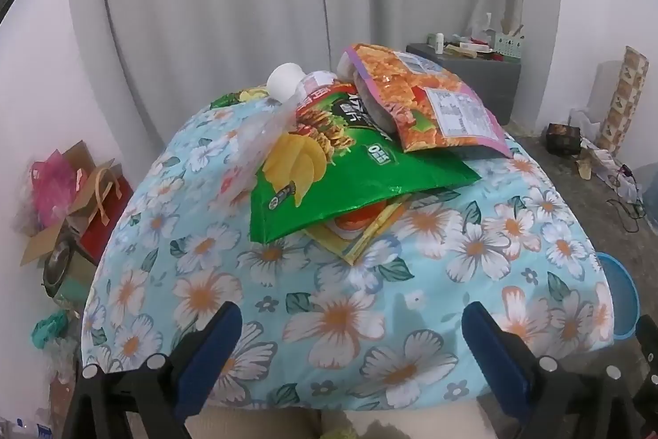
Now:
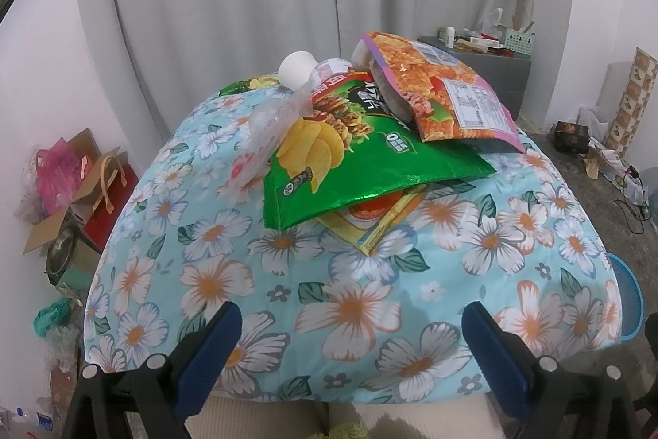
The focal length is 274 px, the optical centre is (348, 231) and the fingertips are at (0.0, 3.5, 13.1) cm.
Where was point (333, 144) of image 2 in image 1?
[316, 157]
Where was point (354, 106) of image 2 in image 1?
[336, 119]
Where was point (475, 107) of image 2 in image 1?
[459, 115]
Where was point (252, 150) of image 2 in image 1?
[240, 164]
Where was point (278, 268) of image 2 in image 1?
[266, 279]
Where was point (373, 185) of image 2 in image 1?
[355, 197]
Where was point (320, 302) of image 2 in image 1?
[307, 312]
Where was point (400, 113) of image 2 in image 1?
[383, 124]
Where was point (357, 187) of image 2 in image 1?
[339, 200]
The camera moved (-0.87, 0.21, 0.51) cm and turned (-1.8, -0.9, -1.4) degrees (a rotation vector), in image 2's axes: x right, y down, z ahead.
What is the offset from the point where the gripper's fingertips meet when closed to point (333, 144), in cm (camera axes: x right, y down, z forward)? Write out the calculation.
Same point in image 1: (316, 157)
Lens distortion: small
Corrected for the turn = (316, 157) rotated by (1.8, 0.9, 1.4) degrees = (322, 147)
Shift in x = 322 - 333 = -11 px
Pixels from centre = 322 - 348 = -26 px
Depth = (focal length * move right - pixels from centre * move ahead) / shift = (274 * (-0.87) - (-26) * 0.51) / (-11) = (-238.38 - (-13.26)) / (-11) = -225.12 / (-11) = 20.5 cm
Right of the camera ≈ -1.2 cm
Down from the camera ≈ -6.8 cm
Offset = (right, down, depth) - fingertips = (-1.2, -6.8, 20.5) - (0.0, 3.5, 13.1) = (-1.2, -10.3, 7.4) cm
Between the fingers? no
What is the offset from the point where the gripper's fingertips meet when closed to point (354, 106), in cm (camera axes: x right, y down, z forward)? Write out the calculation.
Same point in image 1: (336, 119)
Lens distortion: small
Corrected for the turn = (336, 119) rotated by (1.8, 0.9, 1.4) degrees = (343, 109)
Shift in x = 343 - 354 = -11 px
Pixels from centre = 343 - 348 = -5 px
Depth = (focal length * move right - pixels from centre * move ahead) / shift = (274 * (-0.87) - (-5) * 0.51) / (-11) = (-238.38 - (-2.55)) / (-11) = -235.83 / (-11) = 21.4 cm
Right of the camera ≈ 0.5 cm
Down from the camera ≈ -10.5 cm
Offset = (right, down, depth) - fingertips = (0.5, -10.5, 21.4) - (0.0, 3.5, 13.1) = (0.5, -14.0, 8.3) cm
Between the fingers? no
